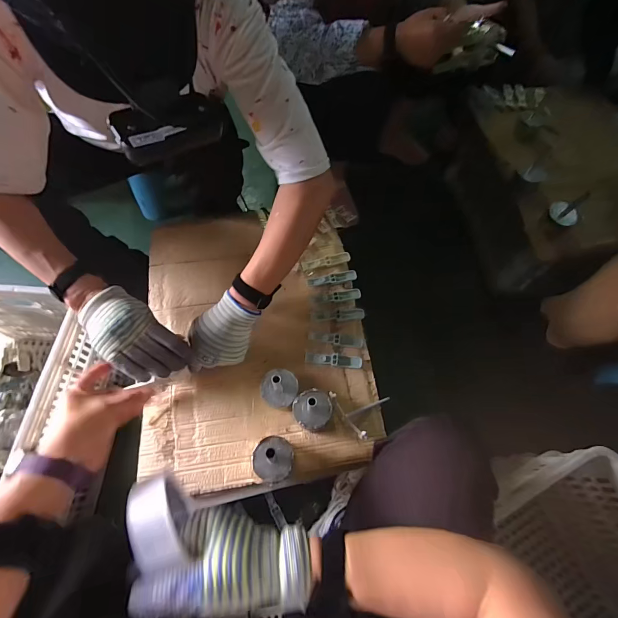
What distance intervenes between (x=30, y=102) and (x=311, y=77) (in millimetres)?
550

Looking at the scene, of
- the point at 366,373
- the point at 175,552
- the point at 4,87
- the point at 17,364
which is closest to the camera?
the point at 175,552

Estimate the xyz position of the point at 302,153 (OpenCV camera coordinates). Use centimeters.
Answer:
(-0.9, -22.8, 49.0)

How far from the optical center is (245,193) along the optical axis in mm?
1230

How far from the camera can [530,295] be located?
103.4 centimetres

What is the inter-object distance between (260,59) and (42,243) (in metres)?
0.418

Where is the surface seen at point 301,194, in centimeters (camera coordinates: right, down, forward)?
(-1.1, -17.3, 50.4)

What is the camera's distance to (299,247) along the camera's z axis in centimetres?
54.4

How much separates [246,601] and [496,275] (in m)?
1.232

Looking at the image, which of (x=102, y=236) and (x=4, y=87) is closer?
(x=4, y=87)

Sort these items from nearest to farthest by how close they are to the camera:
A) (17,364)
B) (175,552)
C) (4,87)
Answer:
(175,552) < (4,87) < (17,364)

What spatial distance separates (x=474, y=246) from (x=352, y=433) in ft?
3.469

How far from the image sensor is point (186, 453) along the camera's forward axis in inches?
21.37

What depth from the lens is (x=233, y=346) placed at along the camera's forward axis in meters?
0.548

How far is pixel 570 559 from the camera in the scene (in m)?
0.821

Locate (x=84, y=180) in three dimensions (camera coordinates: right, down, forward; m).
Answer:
(-0.577, -0.331, 0.864)

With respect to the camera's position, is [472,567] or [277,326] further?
[277,326]

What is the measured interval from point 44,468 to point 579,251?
3.554 ft

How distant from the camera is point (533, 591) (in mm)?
283

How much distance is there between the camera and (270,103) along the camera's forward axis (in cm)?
46.6

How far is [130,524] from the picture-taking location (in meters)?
0.296

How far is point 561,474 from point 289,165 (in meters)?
0.767

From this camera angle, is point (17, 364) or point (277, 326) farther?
point (17, 364)
